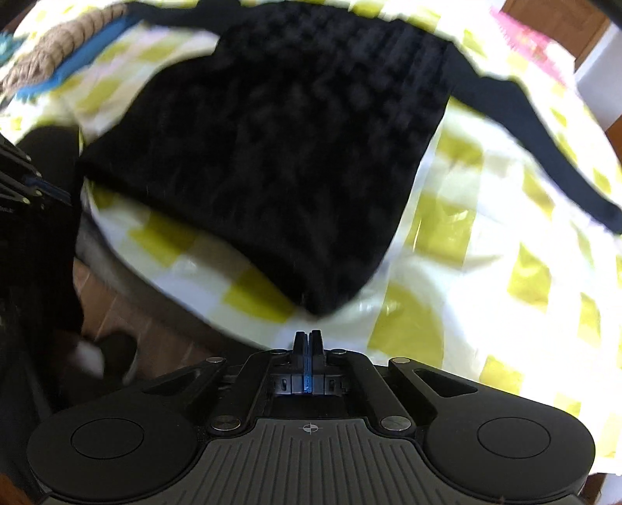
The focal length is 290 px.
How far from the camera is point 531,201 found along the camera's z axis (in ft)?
0.828

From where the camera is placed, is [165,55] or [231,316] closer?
[231,316]

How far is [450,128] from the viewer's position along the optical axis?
283mm

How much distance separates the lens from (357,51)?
294 mm

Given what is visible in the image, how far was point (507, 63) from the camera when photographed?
40.3 cm

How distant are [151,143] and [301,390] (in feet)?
0.806

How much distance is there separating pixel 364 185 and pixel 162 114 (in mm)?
205

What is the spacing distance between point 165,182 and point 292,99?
0.144m

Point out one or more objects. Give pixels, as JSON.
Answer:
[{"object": "folded beige striped garment", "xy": [58, 54]}]

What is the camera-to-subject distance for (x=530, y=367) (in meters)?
0.198

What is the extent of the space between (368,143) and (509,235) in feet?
0.532

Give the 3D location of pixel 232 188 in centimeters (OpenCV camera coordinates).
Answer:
(-6.2, -6.4, 21.4)

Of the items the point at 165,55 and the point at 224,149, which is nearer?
the point at 224,149

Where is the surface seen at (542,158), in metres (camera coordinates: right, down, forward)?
(0.338, -0.165, 0.301)

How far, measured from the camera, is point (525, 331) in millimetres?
207

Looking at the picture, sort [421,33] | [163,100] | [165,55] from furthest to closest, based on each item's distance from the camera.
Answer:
[421,33], [165,55], [163,100]

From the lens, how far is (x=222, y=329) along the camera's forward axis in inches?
7.79

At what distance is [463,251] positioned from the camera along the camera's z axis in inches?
8.93
